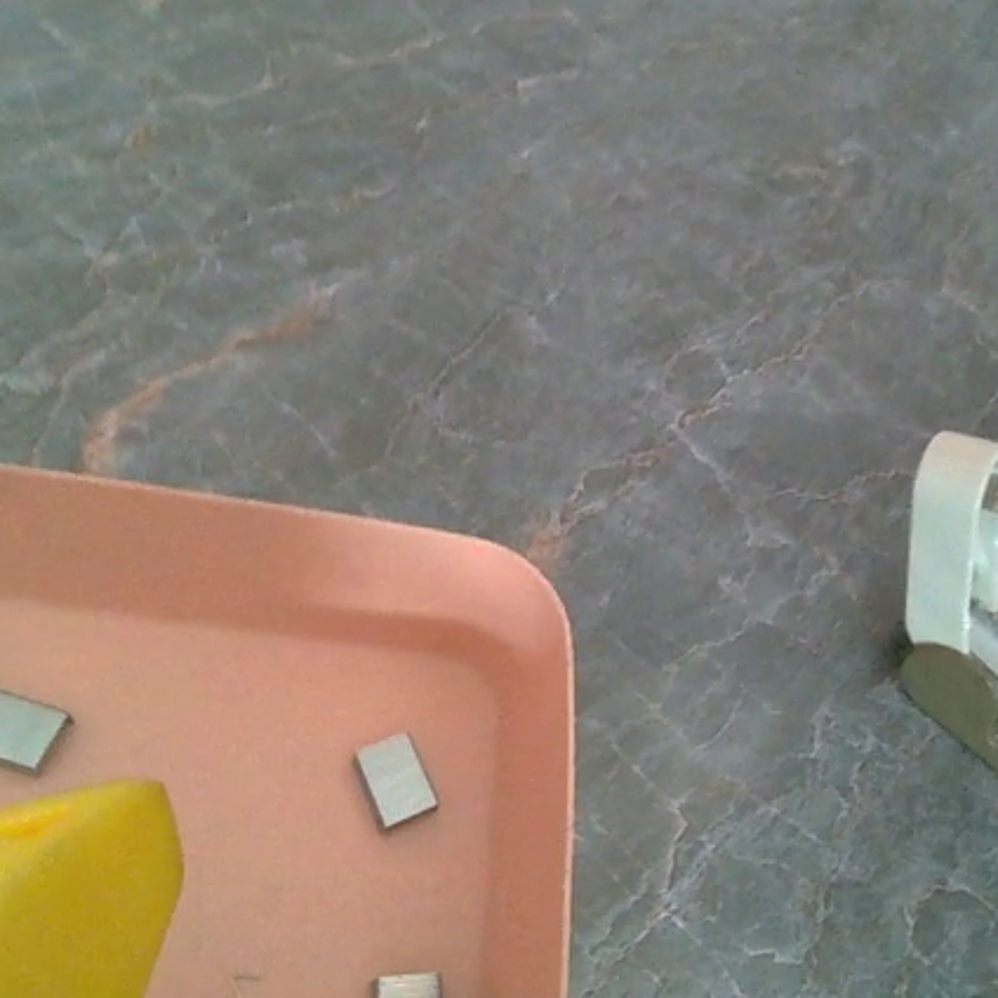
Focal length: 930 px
the tray located at <523, 622> distance (gripper tips): 4.3 inches
